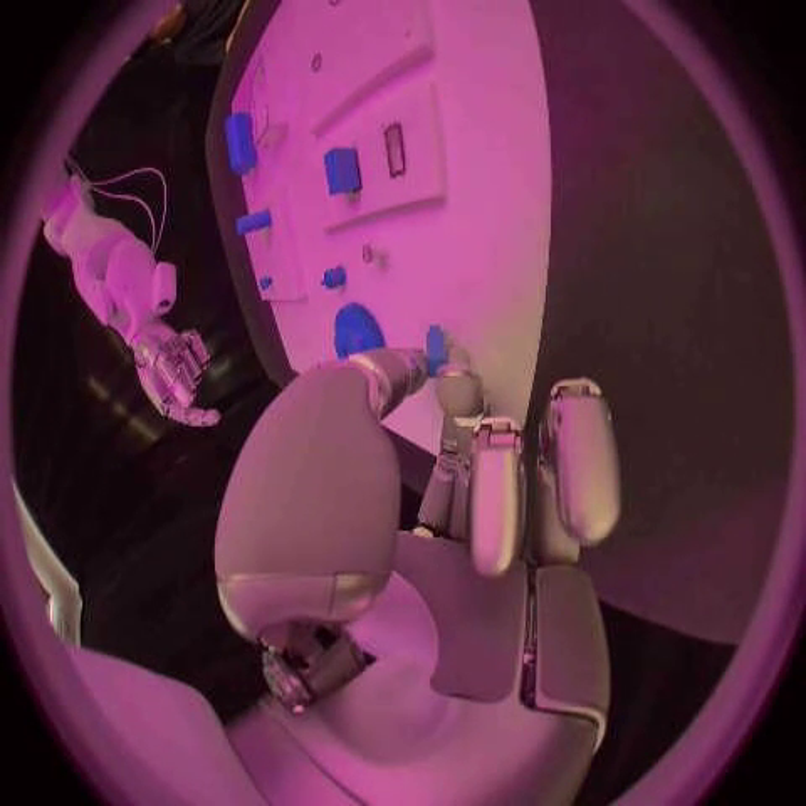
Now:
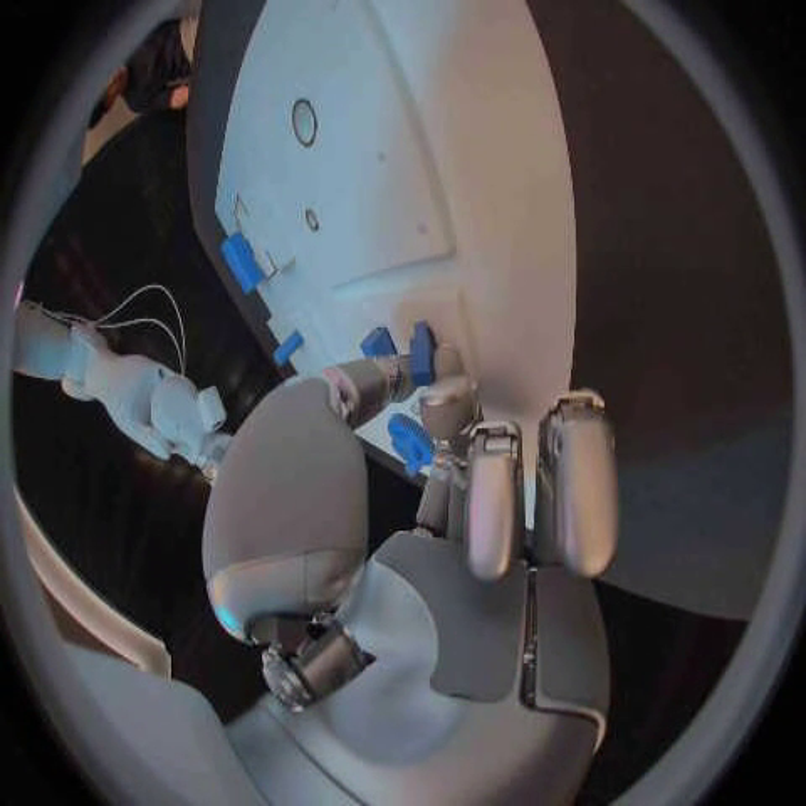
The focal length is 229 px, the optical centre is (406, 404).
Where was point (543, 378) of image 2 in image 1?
[519, 184]
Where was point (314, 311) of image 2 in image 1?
[292, 182]
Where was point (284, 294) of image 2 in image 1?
[268, 178]
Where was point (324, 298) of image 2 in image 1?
[305, 159]
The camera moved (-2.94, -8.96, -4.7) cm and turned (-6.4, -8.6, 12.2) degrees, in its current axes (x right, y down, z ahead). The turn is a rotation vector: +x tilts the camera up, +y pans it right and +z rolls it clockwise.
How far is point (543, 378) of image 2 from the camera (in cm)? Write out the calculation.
Match in image 1: (519, 184)
Lens distortion: too large to triangulate
Estimated depth ≈ 11.0 cm
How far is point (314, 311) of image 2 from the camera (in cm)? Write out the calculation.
Match in image 1: (292, 182)
Lens distortion: too large to triangulate
Estimated depth ≈ 20.9 cm
